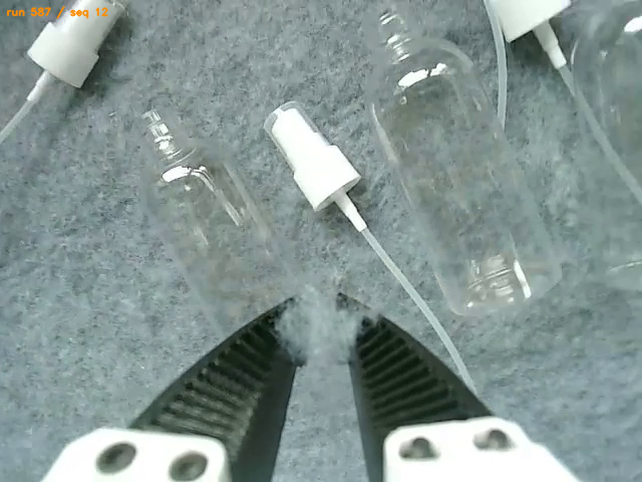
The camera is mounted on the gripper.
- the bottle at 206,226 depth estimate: 0.210 metres.
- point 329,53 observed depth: 0.194 metres.
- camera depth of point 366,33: 0.191 metres.
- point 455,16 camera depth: 0.185 metres.
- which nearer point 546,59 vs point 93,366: Point 546,59.
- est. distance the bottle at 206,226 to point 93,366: 0.092 metres.
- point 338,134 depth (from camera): 0.197 metres.
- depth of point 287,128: 0.188 metres.
